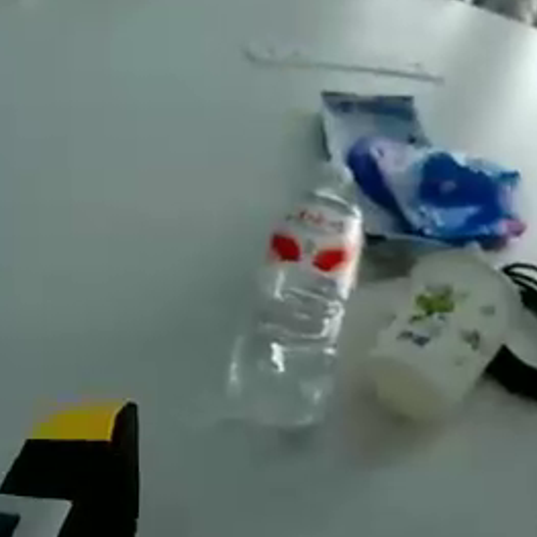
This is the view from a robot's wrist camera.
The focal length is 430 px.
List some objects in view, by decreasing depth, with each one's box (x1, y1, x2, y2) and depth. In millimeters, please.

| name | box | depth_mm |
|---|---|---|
| blue plastic package | [347, 137, 525, 247] | 337 |
| white paper cup | [359, 249, 523, 421] | 214 |
| clear plastic bottle | [229, 163, 363, 427] | 189 |

